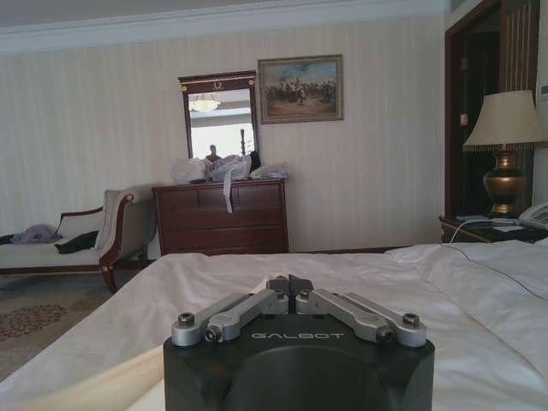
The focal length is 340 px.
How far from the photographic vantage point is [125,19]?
3206mm

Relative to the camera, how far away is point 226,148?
3.32 metres

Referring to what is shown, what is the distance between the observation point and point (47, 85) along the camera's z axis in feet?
11.12

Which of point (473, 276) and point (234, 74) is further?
point (234, 74)

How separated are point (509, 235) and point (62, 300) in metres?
3.17

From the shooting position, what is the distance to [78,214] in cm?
346.8

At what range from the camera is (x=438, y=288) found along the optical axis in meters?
1.01

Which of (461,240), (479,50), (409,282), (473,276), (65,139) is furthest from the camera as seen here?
(65,139)

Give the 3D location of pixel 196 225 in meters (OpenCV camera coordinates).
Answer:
(-0.652, 0.158, 2.986)

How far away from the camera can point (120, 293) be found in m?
1.13

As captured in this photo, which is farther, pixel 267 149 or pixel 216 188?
pixel 267 149

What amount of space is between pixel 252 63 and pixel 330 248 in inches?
78.59

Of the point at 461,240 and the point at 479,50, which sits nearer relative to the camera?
the point at 461,240

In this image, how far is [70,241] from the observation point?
2.91 metres

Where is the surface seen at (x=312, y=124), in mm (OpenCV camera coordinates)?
(422, -818, 3294)

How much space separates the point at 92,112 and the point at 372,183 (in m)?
2.91

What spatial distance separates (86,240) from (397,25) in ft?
11.34

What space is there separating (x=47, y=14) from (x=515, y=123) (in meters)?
3.85

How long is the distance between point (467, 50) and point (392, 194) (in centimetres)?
142.6

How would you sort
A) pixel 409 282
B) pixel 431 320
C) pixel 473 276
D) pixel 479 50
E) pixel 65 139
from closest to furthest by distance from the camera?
pixel 431 320, pixel 473 276, pixel 409 282, pixel 479 50, pixel 65 139

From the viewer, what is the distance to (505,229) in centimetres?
170.3

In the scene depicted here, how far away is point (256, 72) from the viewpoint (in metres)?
3.24

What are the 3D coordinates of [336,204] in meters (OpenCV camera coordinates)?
(0.675, -0.037, 3.384)
